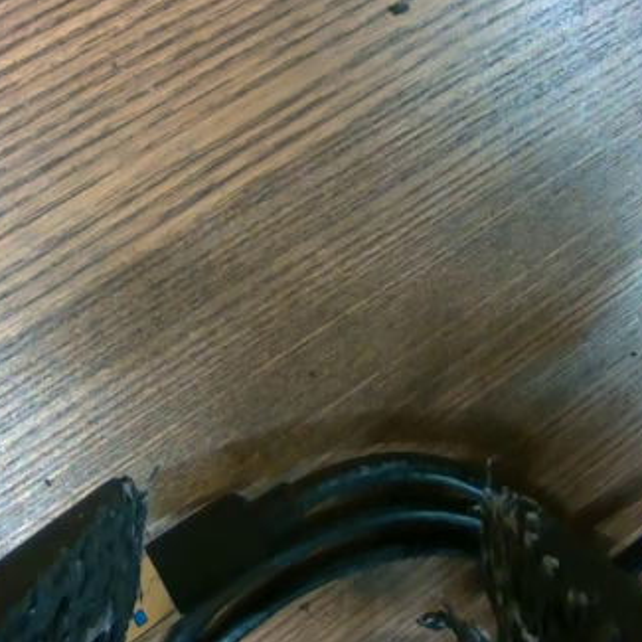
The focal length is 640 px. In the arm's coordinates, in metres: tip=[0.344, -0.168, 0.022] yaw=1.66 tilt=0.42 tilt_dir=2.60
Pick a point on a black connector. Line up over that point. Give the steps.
Black connector: at (208, 546)
Going straight down, the gripper lands at: (274, 436)
Offset right in the picture ≈ -0.014 m
Offset up in the picture ≈ -0.021 m
Picture right, in the arm's axes = (cos(yaw), sin(yaw)) = (cos(1.66), sin(1.66)) = (-0.089, 0.996)
Picture up, in the arm's axes = (-sin(yaw), cos(yaw)) = (-0.996, -0.089)
Move = offset right × picture right + offset up × picture up = -0.014 × (-0.089, 0.996) + (-0.021) × (-0.996, -0.089) = (0.022, -0.012) m
Target = tip + move = (0.344, -0.168) + (0.022, -0.012) = (0.366, -0.180) m
Distance to move = √(0.022² + (-0.012)²) = 0.025 m
Lined up to begin with (within 0.02 m)? 0.025 ≥ 0.02, so no
